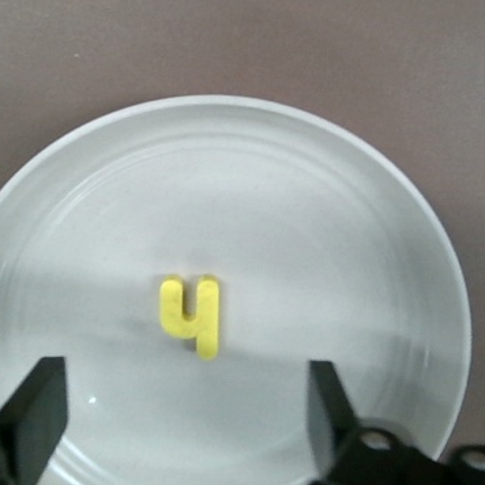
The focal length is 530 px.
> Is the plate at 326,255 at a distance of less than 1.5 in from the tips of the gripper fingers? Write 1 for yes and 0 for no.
0
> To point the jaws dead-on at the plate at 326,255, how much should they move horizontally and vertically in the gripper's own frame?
2.0 in right, 1.1 in up
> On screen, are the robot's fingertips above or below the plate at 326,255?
below
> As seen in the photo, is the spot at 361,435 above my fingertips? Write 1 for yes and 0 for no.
0
